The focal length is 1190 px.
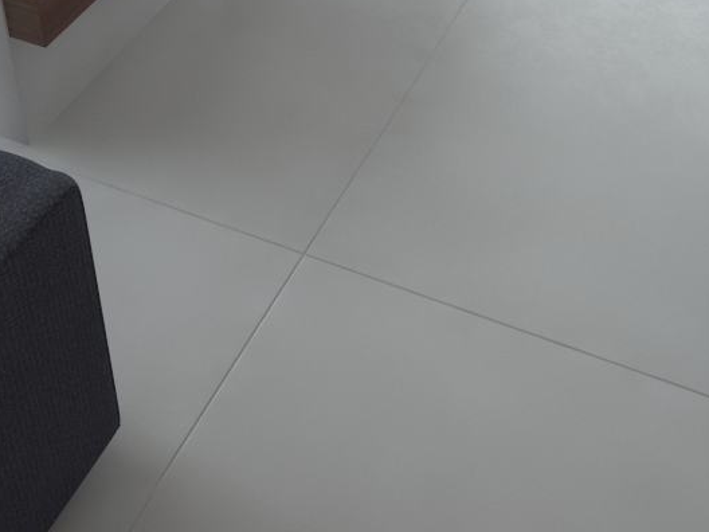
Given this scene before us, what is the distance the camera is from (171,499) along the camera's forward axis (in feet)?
5.33

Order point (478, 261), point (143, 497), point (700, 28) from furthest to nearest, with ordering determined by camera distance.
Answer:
point (700, 28)
point (478, 261)
point (143, 497)

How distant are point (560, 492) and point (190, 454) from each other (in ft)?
1.63

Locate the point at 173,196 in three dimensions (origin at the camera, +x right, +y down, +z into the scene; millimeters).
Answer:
(-305, -115, 1999)

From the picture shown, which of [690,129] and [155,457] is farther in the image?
[690,129]

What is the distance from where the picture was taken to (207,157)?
2.07 metres

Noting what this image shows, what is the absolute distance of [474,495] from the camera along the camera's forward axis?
1.64 metres

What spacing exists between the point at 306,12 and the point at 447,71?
332mm

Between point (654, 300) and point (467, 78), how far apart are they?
0.59 metres

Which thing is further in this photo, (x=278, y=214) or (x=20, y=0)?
(x=278, y=214)

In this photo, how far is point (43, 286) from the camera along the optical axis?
132cm

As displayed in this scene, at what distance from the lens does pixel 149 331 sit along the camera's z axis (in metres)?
1.81

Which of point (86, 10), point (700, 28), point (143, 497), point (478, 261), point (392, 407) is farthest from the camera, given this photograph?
point (700, 28)

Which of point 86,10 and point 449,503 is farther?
point 86,10

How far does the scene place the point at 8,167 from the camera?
1.32 meters

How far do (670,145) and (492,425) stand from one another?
690 mm

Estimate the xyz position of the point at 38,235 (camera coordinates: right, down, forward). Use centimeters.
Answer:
(-34, -3, 127)

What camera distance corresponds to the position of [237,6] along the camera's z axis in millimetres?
2373

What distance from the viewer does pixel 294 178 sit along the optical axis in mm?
2037

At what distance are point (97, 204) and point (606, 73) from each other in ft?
3.23

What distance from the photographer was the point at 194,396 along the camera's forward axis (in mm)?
1732

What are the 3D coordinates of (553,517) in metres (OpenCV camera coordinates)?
(0.26, 0.32, 1.62)

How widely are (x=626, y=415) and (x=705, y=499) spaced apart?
15 centimetres
